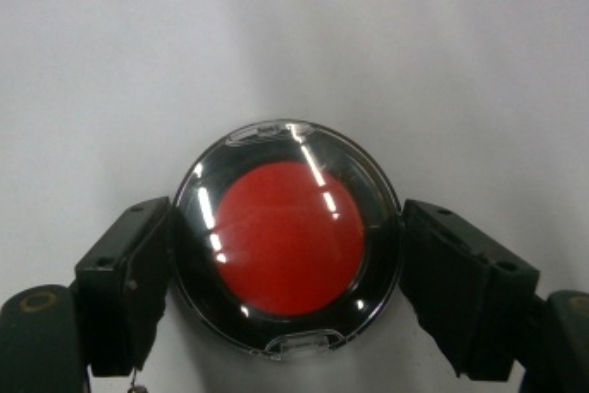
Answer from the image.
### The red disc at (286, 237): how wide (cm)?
3.5 centimetres

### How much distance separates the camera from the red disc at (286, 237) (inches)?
3.4 inches

